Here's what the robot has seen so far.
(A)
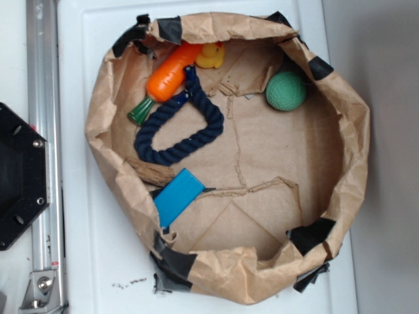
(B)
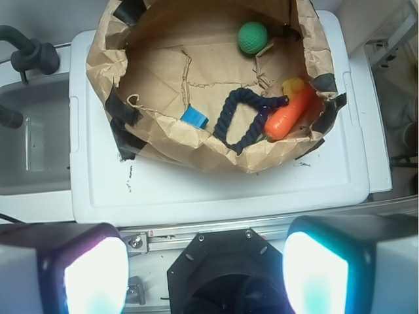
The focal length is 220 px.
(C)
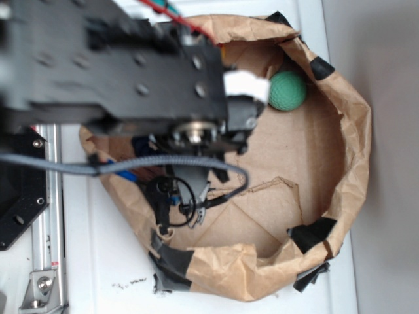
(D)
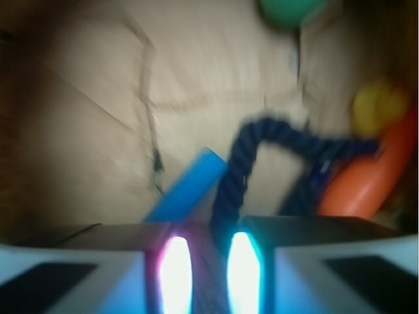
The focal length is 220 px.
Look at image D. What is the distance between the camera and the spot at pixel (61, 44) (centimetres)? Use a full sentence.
Looking through the camera, the spot at pixel (61, 44) is about 13.1 cm away.
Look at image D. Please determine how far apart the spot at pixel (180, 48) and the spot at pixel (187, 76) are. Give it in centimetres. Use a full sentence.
The 3D distance between the spot at pixel (180, 48) and the spot at pixel (187, 76) comes to 1.8 cm.
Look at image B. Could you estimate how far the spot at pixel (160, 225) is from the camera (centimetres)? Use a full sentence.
The distance between the camera and the spot at pixel (160, 225) comes out to 28.5 cm.
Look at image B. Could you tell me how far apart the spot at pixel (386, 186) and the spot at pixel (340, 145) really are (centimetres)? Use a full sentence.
The direct distance between the spot at pixel (386, 186) and the spot at pixel (340, 145) works out to 8.9 cm.
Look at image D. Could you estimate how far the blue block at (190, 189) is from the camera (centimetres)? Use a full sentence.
The camera is separated from the blue block at (190, 189) by 13.2 cm.
